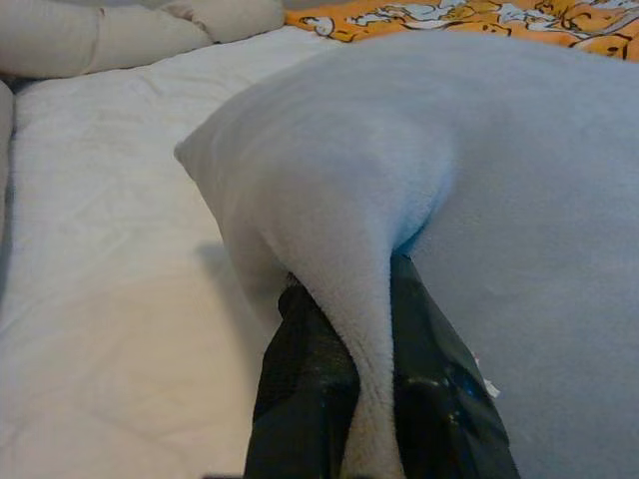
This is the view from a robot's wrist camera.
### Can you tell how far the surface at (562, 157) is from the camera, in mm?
That's 118 mm.

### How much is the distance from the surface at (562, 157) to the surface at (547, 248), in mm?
roughly 29 mm

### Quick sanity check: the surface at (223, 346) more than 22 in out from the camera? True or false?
False.

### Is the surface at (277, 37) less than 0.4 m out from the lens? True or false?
False.

